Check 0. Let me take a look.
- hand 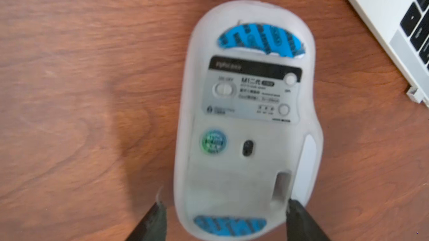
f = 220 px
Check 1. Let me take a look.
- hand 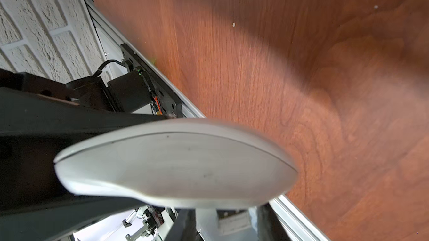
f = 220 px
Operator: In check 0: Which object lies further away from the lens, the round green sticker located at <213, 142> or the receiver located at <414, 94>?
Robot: the receiver
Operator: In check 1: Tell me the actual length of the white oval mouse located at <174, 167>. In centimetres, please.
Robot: 10.1 centimetres
